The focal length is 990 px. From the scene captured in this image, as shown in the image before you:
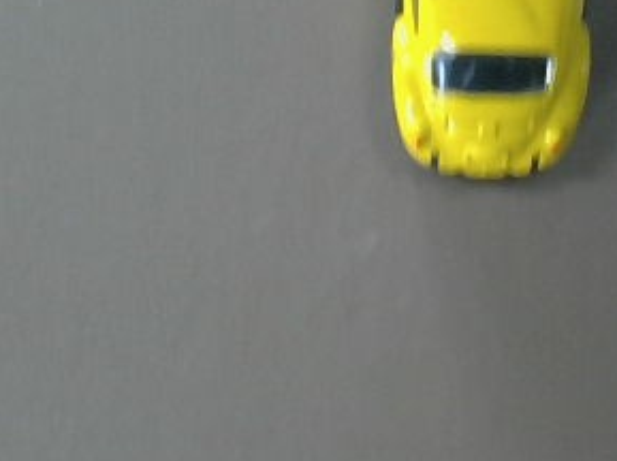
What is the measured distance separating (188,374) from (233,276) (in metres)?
0.028

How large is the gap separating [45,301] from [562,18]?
5.87 inches

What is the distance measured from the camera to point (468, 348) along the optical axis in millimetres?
252

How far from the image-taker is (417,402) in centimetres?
25.4

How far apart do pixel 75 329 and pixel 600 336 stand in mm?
136

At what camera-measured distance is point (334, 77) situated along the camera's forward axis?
0.257 meters

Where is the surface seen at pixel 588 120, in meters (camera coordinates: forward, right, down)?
(0.248, 0.071, -0.028)

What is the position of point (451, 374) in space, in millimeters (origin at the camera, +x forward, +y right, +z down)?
(253, 37, 37)

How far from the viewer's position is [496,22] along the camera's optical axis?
0.216 meters

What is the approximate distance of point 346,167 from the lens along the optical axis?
0.256 metres

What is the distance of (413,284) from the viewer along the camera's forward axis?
0.833 feet

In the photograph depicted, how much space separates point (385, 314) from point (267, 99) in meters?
0.063

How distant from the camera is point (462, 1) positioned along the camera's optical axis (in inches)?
8.48

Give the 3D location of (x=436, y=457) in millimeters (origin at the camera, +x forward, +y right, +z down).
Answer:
(254, 33, 59)

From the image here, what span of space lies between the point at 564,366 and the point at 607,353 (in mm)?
11

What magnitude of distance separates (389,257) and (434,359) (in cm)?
2.9

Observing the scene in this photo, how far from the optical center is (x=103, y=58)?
265 mm

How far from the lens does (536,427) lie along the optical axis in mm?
250
